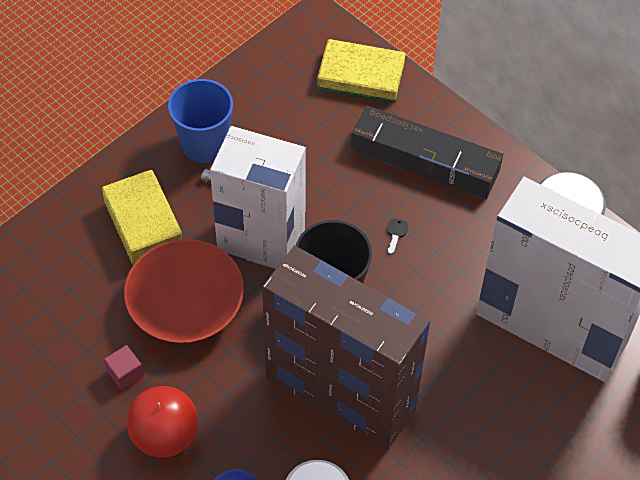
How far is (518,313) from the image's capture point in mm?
1558

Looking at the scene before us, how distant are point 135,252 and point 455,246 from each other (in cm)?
37.2

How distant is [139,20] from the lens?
2676mm

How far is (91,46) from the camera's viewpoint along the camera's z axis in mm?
2641

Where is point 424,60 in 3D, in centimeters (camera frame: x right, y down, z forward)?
(19.5, -33.4, 263.3)

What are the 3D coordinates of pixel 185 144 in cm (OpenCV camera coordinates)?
(-16.1, -11.4, 168.8)

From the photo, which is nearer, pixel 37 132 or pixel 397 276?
pixel 397 276

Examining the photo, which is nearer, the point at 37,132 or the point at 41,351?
the point at 41,351

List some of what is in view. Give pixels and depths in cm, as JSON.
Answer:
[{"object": "cup", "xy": [201, 112], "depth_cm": 172.0}, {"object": "box", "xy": [343, 346], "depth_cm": 139.1}]

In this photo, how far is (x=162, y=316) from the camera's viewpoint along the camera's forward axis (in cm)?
160.0

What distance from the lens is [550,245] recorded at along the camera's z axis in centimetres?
142.4

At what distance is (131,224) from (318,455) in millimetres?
346

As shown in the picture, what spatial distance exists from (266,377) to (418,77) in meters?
0.463

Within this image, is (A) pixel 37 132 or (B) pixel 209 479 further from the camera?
(A) pixel 37 132

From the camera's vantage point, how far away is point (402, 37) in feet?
8.732

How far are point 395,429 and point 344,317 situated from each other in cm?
18.3

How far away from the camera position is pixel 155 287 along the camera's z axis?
1617mm

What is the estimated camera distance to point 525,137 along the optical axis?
2.279m
